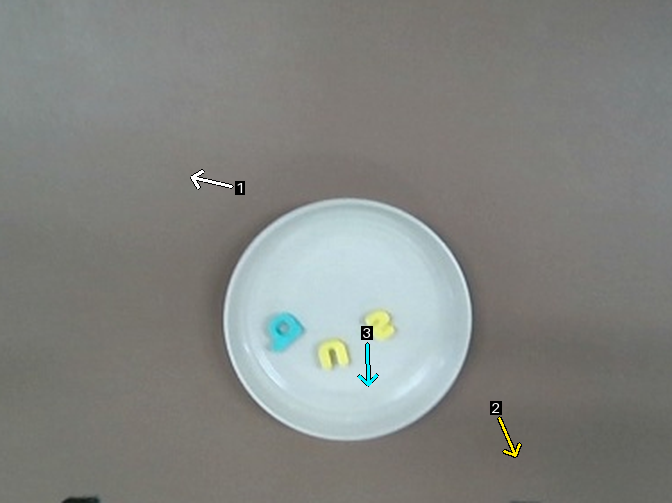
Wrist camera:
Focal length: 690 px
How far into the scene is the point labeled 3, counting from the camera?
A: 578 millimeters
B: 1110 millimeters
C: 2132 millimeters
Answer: A: 578 millimeters
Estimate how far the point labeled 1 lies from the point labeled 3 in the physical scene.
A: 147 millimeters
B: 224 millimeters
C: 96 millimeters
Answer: B: 224 millimeters
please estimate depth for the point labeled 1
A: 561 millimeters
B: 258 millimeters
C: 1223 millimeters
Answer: A: 561 millimeters
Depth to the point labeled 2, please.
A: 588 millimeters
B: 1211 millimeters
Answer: A: 588 millimeters
